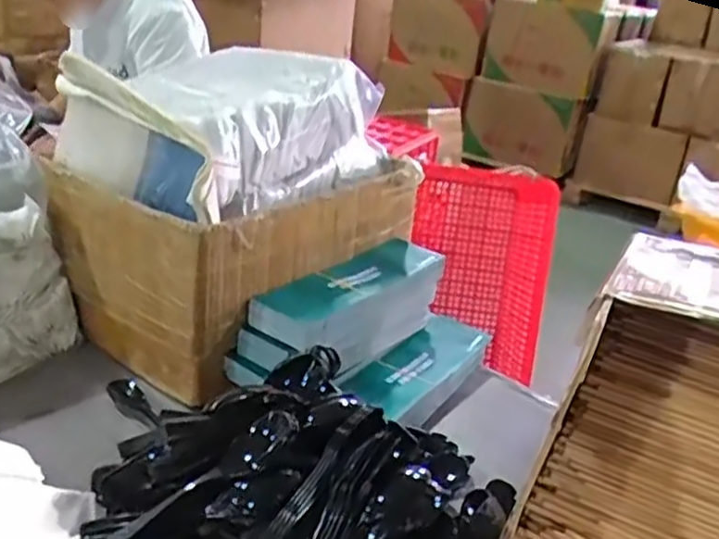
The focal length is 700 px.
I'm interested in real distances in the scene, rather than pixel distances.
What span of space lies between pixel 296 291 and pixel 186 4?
2.651 feet

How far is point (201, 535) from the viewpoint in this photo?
0.480 m

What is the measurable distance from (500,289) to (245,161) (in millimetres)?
1287

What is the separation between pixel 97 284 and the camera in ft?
2.615

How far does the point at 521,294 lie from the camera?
1.845 m

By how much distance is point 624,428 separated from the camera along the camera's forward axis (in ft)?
2.050

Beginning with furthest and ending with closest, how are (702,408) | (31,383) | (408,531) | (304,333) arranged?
(31,383), (304,333), (702,408), (408,531)

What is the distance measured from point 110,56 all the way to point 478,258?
42.21 inches

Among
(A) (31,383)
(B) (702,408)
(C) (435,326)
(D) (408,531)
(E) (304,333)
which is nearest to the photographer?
(D) (408,531)

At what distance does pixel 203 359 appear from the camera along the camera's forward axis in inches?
29.48

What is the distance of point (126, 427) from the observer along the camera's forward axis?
738mm

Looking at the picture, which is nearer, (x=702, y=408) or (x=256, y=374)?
(x=702, y=408)

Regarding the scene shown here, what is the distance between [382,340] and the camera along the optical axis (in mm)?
869

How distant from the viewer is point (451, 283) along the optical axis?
1995mm

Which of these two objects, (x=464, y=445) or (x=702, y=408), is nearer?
(x=702, y=408)

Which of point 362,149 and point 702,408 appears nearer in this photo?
point 702,408

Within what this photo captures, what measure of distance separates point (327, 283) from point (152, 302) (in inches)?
7.92

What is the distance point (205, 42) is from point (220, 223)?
33.47 inches

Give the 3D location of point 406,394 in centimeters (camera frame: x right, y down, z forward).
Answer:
(5.2, 13.9, 78.5)

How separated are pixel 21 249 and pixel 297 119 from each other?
338 millimetres

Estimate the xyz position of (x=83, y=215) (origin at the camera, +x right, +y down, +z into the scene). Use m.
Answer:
(-0.305, -0.060, 0.778)

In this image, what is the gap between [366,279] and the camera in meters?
0.846

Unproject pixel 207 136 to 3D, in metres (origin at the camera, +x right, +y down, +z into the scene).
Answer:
(-0.154, -0.135, 0.711)
